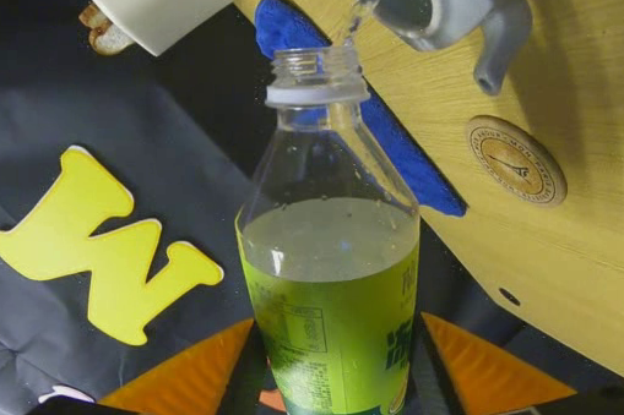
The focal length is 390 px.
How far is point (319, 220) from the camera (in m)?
0.102
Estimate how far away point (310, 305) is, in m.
0.100
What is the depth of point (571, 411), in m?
0.061
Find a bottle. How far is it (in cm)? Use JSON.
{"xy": [329, 216], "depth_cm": 10.2}
